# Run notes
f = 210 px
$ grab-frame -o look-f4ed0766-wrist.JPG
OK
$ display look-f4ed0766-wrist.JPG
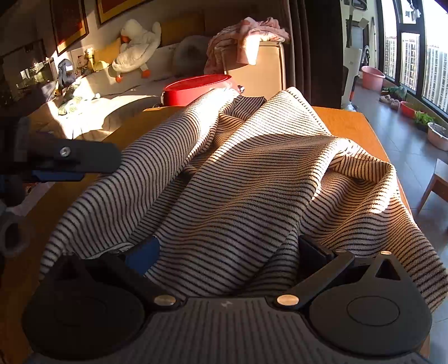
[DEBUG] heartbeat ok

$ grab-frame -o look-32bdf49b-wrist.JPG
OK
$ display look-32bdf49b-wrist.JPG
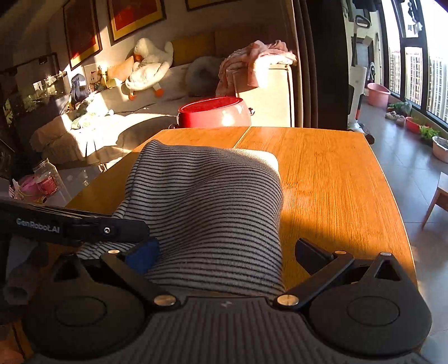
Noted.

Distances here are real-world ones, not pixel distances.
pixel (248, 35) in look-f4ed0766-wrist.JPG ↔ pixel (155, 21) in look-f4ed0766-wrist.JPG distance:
126.5 cm.
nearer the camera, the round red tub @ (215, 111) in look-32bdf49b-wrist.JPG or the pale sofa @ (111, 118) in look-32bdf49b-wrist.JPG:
The round red tub.
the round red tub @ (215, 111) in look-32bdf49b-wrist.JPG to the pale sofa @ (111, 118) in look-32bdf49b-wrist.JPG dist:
134.6 cm.
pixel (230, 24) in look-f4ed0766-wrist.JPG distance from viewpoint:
117.3 cm.
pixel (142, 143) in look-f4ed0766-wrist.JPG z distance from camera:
14.8 cm.
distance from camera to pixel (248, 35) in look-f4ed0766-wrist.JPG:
61.7 cm.
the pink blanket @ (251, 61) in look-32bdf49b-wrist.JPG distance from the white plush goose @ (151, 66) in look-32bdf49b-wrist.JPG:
116.4 cm.
